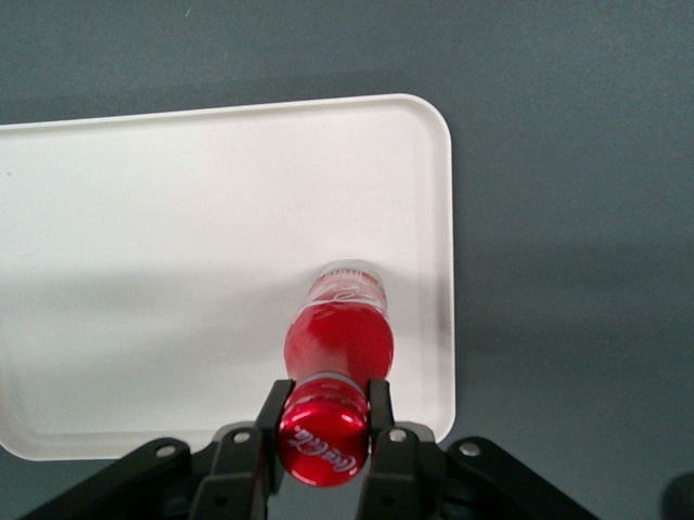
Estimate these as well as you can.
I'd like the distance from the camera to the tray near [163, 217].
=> The depth is 11.9 in.
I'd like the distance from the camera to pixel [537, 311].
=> The depth is 12.2 in.
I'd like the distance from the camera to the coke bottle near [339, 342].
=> The depth is 6.7 in.
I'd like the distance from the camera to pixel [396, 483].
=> The depth is 3.2 in.
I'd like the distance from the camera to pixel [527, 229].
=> The depth is 11.7 in.
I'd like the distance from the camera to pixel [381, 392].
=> The depth is 5.4 in.
